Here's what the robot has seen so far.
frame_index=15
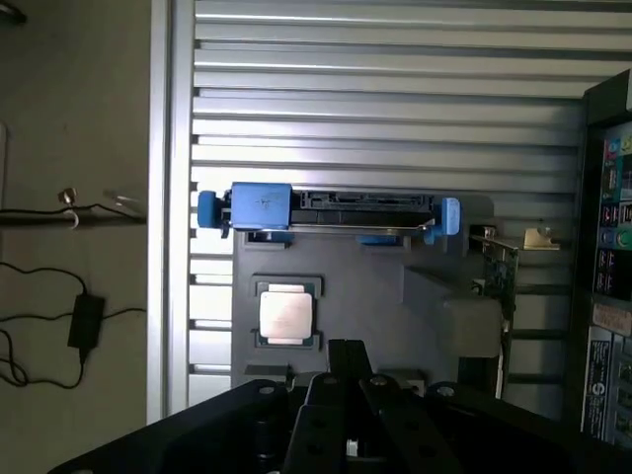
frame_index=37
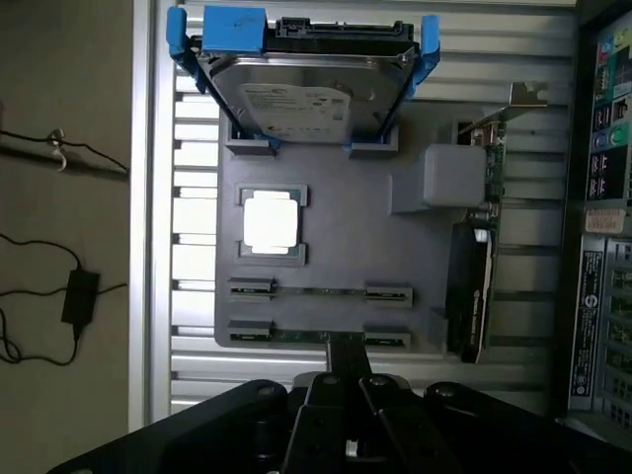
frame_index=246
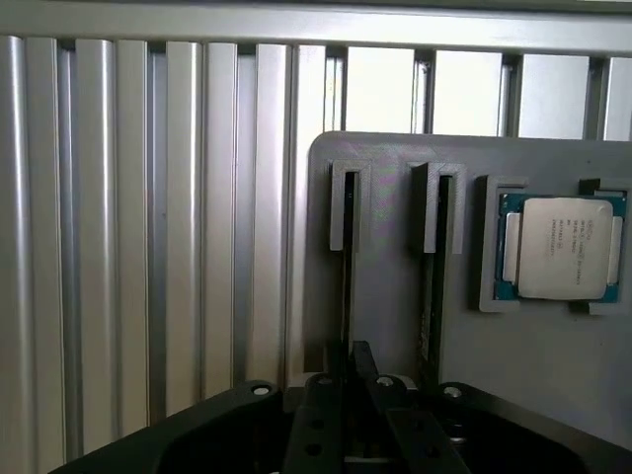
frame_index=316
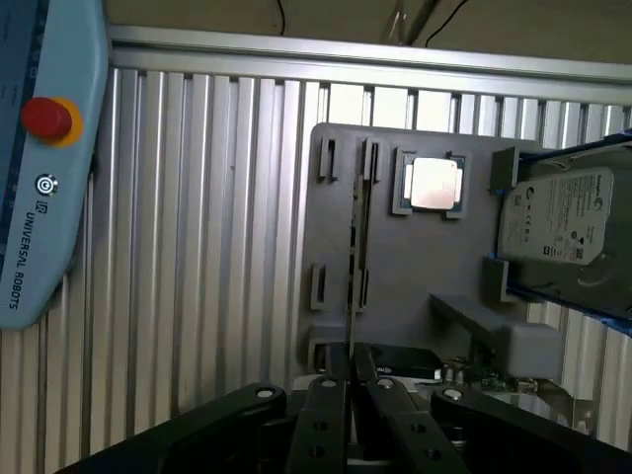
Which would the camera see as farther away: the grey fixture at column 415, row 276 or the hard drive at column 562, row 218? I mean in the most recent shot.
the grey fixture
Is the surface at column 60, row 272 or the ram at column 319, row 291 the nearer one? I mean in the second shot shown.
the ram at column 319, row 291
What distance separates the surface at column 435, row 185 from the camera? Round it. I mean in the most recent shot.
33 centimetres
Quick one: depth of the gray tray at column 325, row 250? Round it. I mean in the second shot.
32 centimetres
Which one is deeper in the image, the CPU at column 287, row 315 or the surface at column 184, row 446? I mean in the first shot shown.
the CPU at column 287, row 315
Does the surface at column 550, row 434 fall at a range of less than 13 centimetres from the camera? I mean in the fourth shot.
yes
